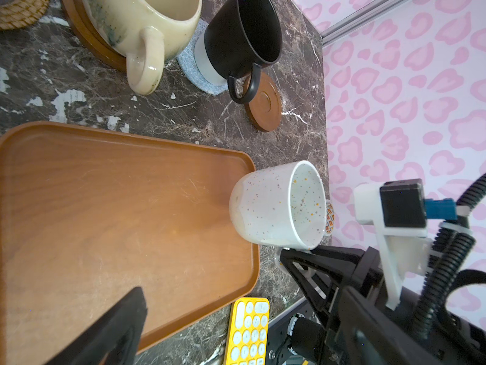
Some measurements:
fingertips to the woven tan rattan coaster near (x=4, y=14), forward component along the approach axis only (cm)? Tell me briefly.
I'd say 15.3 cm.
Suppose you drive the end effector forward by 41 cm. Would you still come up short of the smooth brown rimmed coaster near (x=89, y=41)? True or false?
false
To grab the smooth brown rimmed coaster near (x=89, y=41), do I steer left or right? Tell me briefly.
Hmm, left.
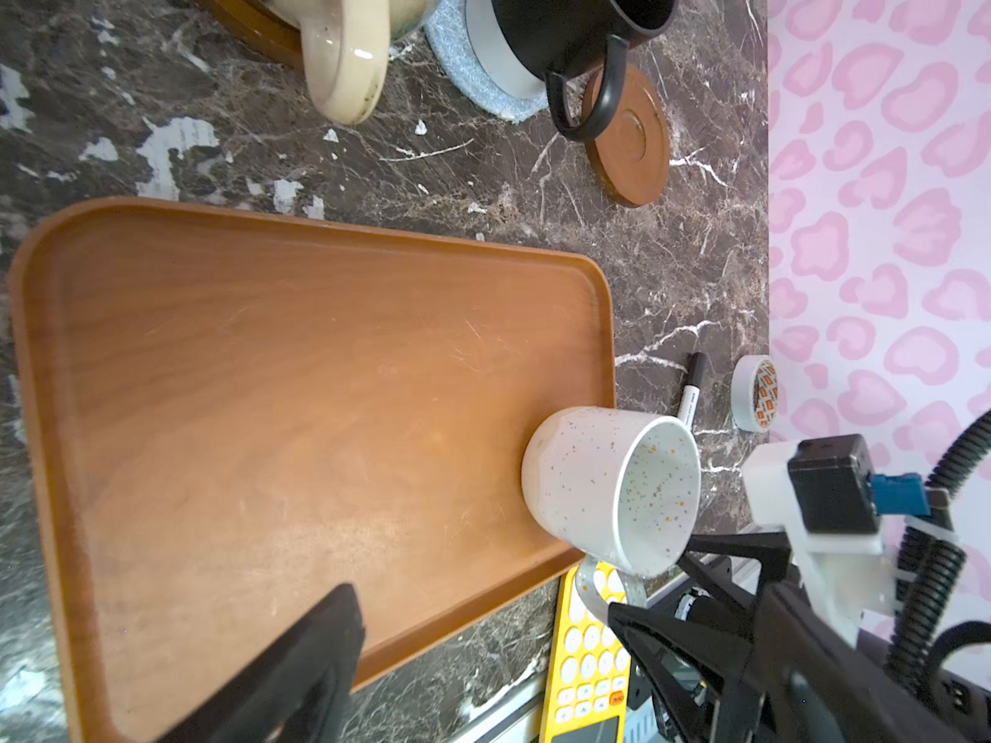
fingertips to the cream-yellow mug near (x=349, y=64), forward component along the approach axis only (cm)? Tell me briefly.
I'd say 11.7 cm.
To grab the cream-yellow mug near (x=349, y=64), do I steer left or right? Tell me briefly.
Hmm, left.
